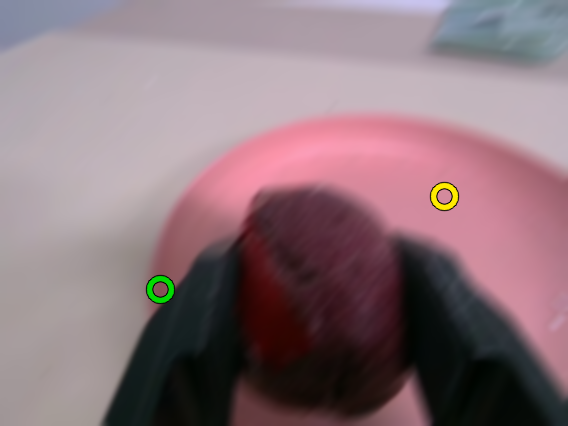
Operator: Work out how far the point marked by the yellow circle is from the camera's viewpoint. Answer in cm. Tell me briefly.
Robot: Approximately 18.2 centimetres.
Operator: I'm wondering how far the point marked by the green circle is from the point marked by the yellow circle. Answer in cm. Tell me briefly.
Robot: Close to 14.5 centimetres.
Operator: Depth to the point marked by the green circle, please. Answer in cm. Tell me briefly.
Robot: 12.6 centimetres, roughly.
